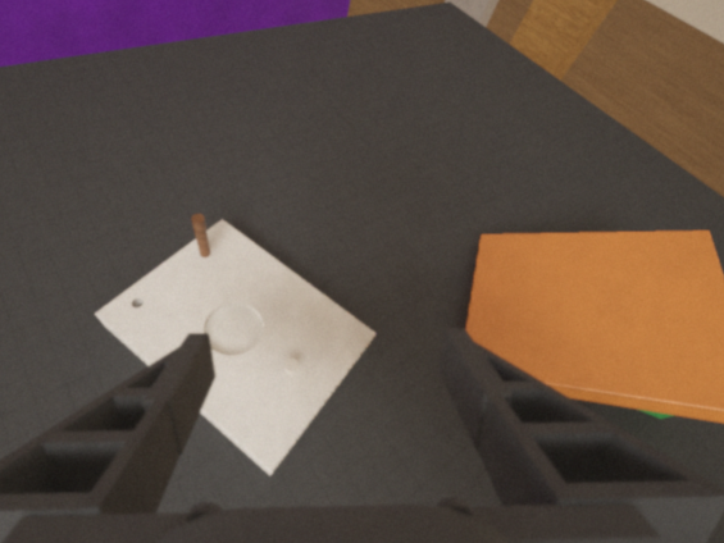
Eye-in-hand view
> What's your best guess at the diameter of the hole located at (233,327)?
3.0 centimeters.
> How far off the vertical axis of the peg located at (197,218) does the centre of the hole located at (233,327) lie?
4.9 centimeters.
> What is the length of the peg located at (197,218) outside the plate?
3.0 centimeters.
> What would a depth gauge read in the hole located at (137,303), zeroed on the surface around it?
0.6 centimeters.
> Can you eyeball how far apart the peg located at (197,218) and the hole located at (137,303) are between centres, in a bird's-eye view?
4.4 centimeters.
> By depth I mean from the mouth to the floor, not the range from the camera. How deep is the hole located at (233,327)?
0.4 centimeters.
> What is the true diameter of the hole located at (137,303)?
0.6 centimeters.
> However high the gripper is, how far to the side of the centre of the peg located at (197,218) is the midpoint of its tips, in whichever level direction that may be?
10.1 centimeters.
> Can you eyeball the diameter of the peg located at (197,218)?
0.6 centimeters.
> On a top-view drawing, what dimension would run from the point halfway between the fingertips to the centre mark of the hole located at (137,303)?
9.8 centimeters.
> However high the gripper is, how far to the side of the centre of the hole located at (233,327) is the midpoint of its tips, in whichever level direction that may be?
5.3 centimeters.
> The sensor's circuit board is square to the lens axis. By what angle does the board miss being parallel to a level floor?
36 degrees.
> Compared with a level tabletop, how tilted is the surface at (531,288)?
32 degrees.
